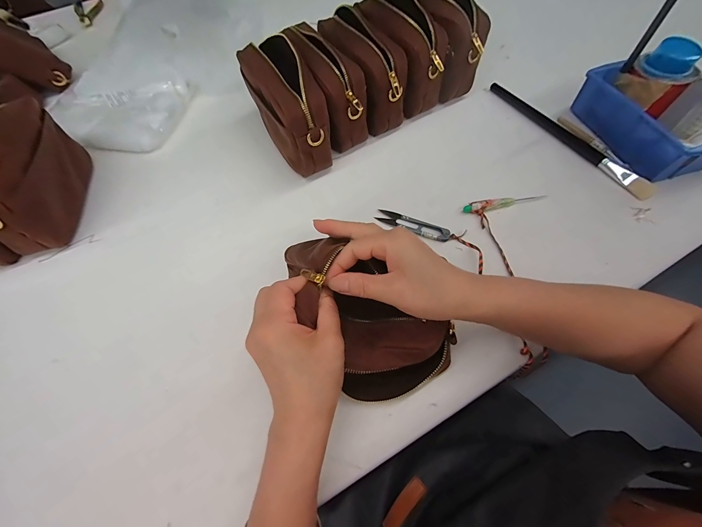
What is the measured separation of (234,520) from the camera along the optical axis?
272mm

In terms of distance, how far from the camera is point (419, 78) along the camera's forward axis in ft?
1.502

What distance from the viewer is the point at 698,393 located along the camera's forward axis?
23.9cm

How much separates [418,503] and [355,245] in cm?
34.7

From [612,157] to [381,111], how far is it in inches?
13.74

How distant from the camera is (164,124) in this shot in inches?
20.60

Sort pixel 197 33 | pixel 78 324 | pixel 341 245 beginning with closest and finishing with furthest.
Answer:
pixel 341 245
pixel 78 324
pixel 197 33

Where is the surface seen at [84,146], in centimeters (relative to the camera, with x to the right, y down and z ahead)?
(-45.3, -19.9, 51.2)

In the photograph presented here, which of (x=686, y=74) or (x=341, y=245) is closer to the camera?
(x=341, y=245)

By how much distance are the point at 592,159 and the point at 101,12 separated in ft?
3.862

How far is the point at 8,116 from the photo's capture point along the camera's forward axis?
37.0 cm

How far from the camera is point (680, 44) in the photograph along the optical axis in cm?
42.0

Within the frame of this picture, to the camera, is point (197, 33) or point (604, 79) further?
point (197, 33)

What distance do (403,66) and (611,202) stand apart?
34.0 centimetres

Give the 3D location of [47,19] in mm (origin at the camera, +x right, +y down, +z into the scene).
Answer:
(-740, -593, 733)

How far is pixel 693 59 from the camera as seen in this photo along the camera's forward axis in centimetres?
41.1

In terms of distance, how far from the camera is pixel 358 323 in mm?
295

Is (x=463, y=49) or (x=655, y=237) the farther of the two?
(x=463, y=49)

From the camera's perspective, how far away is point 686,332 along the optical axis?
10.03 inches

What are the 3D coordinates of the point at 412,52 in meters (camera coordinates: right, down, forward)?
(0.089, -0.305, 0.436)

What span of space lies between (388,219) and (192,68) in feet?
1.657

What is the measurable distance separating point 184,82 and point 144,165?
0.670 ft

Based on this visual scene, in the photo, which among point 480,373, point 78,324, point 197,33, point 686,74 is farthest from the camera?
point 197,33
